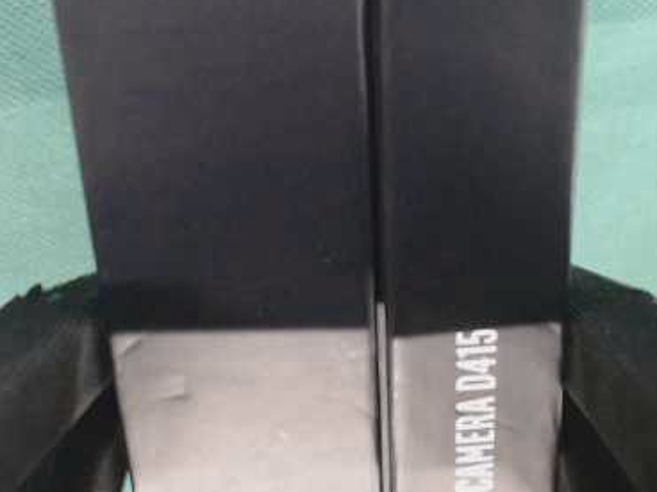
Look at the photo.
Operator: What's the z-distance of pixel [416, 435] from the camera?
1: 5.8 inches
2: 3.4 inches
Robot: 1
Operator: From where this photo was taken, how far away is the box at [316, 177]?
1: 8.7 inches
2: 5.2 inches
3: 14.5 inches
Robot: 2
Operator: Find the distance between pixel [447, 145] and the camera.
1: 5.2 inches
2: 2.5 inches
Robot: 1
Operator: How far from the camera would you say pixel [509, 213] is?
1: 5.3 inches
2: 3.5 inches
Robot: 1
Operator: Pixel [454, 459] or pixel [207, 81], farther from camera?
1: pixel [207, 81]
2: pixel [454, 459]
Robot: 2
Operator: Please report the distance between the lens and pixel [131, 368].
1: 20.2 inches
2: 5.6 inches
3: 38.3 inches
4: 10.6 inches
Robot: 2
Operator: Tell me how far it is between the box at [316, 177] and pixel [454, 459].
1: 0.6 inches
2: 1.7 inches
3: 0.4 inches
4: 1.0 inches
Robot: 2
